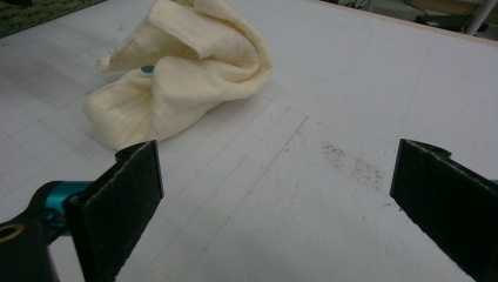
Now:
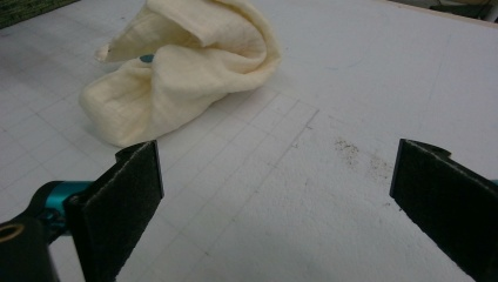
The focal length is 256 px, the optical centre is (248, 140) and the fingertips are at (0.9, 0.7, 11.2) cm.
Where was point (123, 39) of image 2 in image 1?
[125, 50]
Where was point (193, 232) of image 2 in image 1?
[192, 229]
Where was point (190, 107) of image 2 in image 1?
[188, 114]
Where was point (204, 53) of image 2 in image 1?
[201, 64]
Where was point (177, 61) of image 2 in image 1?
[176, 72]
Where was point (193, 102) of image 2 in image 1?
[191, 110]
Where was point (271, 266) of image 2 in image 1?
[265, 259]
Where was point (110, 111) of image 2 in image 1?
[113, 118]
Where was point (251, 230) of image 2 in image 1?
[246, 228]
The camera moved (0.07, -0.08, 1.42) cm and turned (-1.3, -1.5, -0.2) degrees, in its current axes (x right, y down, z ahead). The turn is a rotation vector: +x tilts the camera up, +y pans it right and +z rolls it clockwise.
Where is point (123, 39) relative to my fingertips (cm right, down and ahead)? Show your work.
In image 1: (125, 50)
Lens distortion: small
With the camera's turn undone = (125, 50) rotated by (1.3, 1.5, 0.2) degrees = (132, 44)
Shift in x = 132 - 123 = 9 px, too small to triangulate
Depth by eye ≈ 19.5 cm
Right of the camera = (x - centre x) · depth / focal length = (123 - 248) · 19.5 / 256 = -9.5 cm
Down from the camera = (y - centre y) · depth / focal length = (39 - 140) · 19.5 / 256 = -7.7 cm
Offset = (right, down, depth) - fingertips = (-9.5, -7.7, 19.5) - (0.9, 0.7, 11.2) = (-10.4, -8.4, 8.3) cm
If I closed now, would that point be between the fingertips? no
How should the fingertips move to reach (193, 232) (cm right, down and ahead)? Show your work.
In image 1: (192, 229)
Lens distortion: small, but there's too little parallax to triangulate reliably
Depth by eye ≈ 14.9 cm
Right of the camera = (x - centre x) · depth / focal length = (193 - 248) · 14.9 / 256 = -3.2 cm
Down from the camera = (y - centre y) · depth / focal length = (232 - 140) · 14.9 / 256 = 5.4 cm
Offset = (right, down, depth) - fingertips = (-3.2, 5.4, 14.9) - (0.9, 0.7, 11.2) = (-4.1, 4.7, 3.7) cm
If I closed now, would that point be between the fingertips? no
